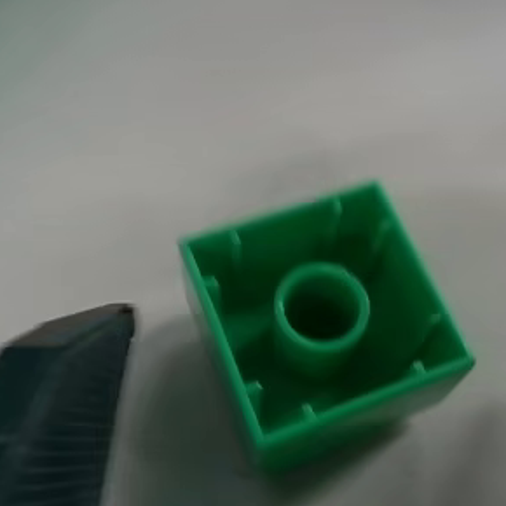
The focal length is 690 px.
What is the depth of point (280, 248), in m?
0.106
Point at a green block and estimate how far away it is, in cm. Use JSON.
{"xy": [321, 313], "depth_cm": 11.1}
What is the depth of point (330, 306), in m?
0.109
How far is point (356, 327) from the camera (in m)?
0.101
